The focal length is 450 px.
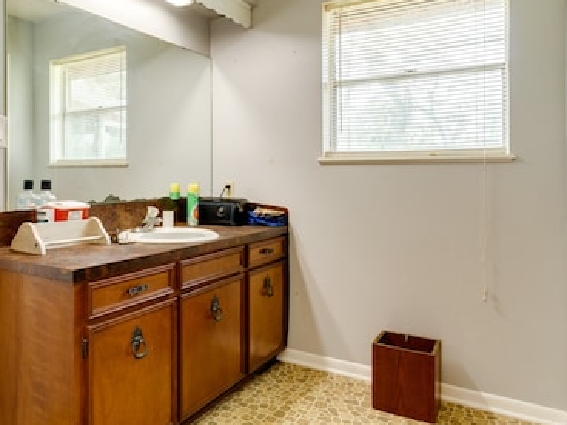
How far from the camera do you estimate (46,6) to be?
187cm

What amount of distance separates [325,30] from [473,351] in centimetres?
190

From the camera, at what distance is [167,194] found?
2.75 meters

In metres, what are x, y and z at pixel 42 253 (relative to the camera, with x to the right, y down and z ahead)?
(-0.92, 0.15, 1.64)

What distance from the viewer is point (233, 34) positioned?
2846 millimetres

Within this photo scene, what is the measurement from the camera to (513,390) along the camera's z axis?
235cm

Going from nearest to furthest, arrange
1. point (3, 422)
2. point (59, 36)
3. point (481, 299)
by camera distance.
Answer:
1. point (3, 422)
2. point (59, 36)
3. point (481, 299)

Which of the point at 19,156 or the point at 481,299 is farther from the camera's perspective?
the point at 481,299

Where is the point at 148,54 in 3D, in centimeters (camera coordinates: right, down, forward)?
(-80, -94, 255)

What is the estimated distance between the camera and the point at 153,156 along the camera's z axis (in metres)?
2.67

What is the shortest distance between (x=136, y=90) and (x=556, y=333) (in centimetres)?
249

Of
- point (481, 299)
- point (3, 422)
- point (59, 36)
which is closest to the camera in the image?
point (3, 422)

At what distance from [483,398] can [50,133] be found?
247 cm

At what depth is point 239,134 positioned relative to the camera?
287 cm

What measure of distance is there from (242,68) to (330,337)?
5.71 ft

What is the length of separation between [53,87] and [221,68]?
45.6 inches

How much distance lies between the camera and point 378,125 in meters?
2.57

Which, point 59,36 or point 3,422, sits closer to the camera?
point 3,422

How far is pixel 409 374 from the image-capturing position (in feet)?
7.37

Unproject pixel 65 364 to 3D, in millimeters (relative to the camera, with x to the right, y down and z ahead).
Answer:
(-719, 496, 1459)

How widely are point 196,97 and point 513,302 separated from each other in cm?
213

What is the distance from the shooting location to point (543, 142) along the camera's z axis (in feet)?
7.19

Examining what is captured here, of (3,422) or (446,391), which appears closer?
(3,422)
